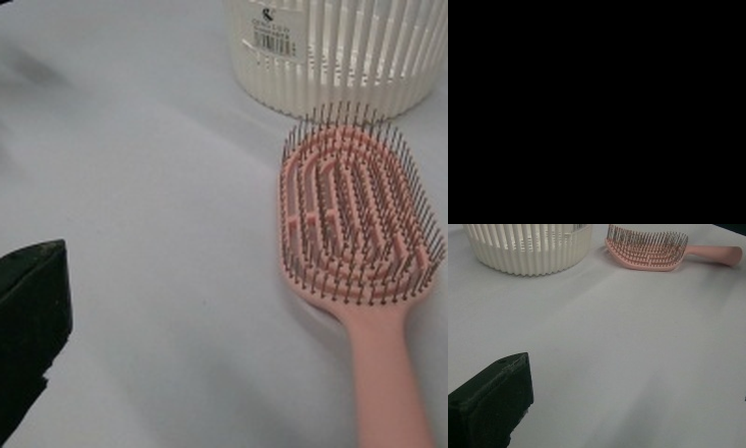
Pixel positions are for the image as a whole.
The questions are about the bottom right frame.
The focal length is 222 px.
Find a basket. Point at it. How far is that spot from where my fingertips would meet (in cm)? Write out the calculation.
Where the fingertips would meet: pixel (638, 360), depth ≈ 11.4 cm
Basket: pixel (529, 246), depth ≈ 22.1 cm
Ahead = object depth − fingertip depth = 22.1 − 11.4 = 10.7 cm
Right of the fingertips ≈ -10.0 cm
Down from the fingertips ≈ -10.7 cm
Total distance = √(ahead² + right² + down²) = √(10.7² + (-10.0)² + (-10.7)²) = 18.1 cm
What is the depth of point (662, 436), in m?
0.16
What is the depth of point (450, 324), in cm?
18.9
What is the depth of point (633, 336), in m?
0.22
